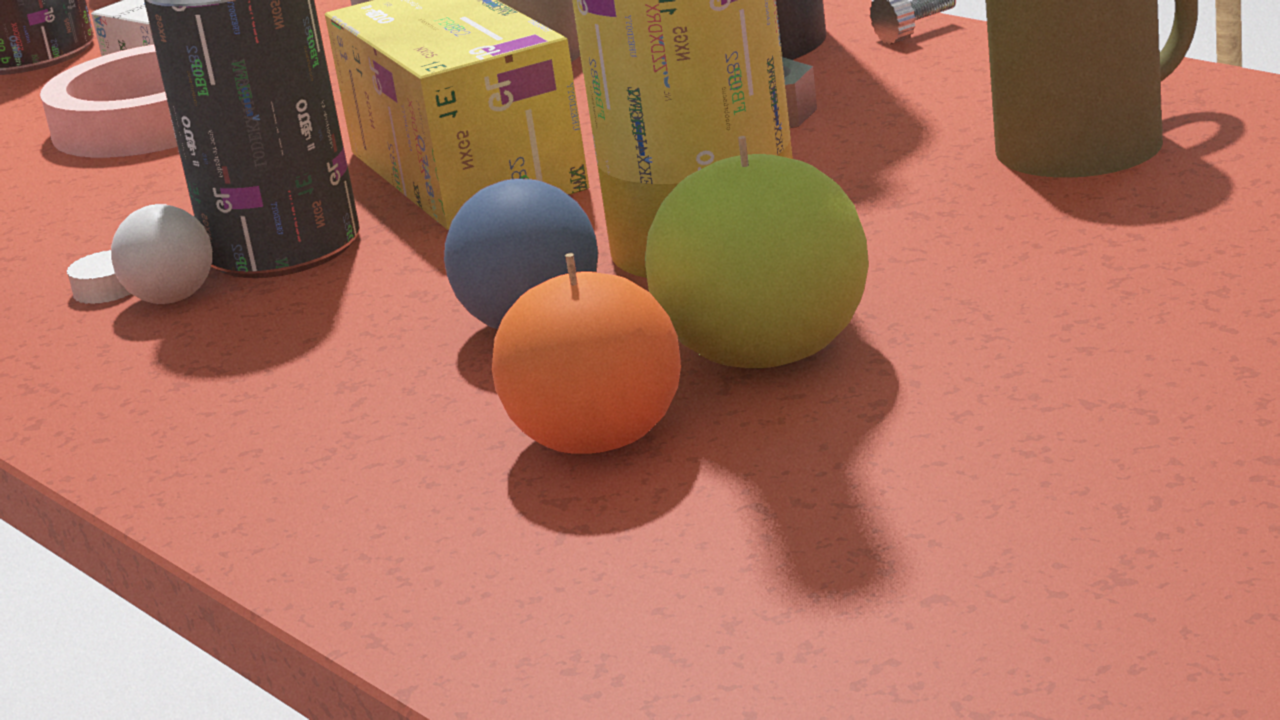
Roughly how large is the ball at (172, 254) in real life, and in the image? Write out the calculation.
Real span ≈ 3.9 cm
Edges: (111, 254), (211, 254)
Apparent span = 211 - 111 = 100 px
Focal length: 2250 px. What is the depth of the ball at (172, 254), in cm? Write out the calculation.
Depth = focal length · real span / apparent span = 2250 · 3.9 / 100 = 87.8 cm
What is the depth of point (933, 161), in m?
0.939
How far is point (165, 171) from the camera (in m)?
1.056
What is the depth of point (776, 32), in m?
0.847
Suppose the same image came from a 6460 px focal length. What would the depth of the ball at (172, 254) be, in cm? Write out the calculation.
Depth = focal length · real span / apparent span = 6460 · 3.9 / 100 = 251.9 cm
